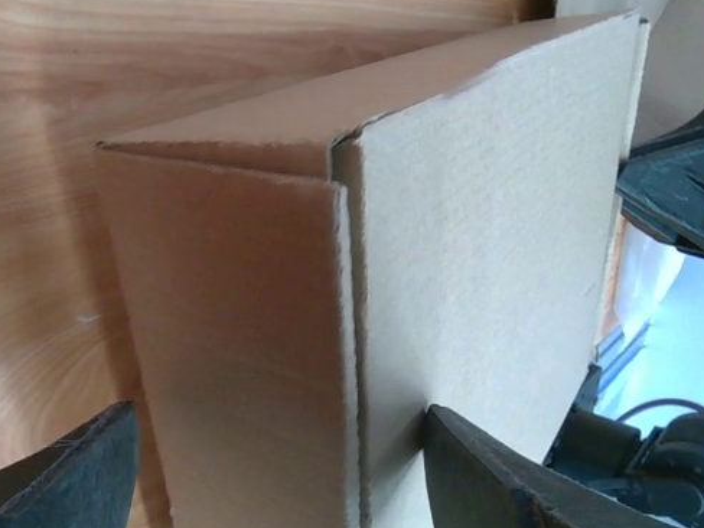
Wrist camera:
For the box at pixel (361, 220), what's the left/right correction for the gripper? right 1.5 cm
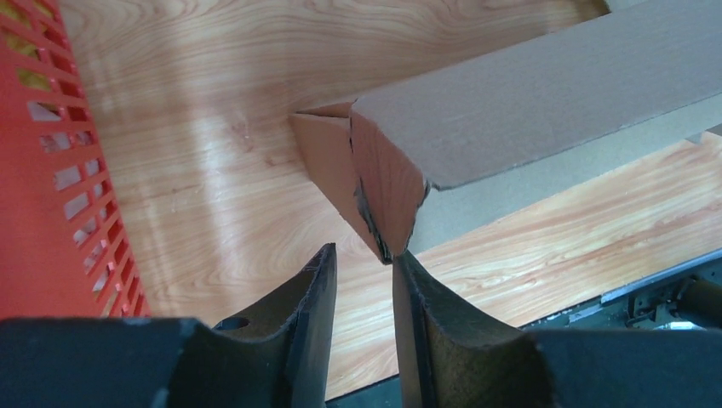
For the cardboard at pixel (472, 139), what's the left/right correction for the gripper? right 3.5 cm
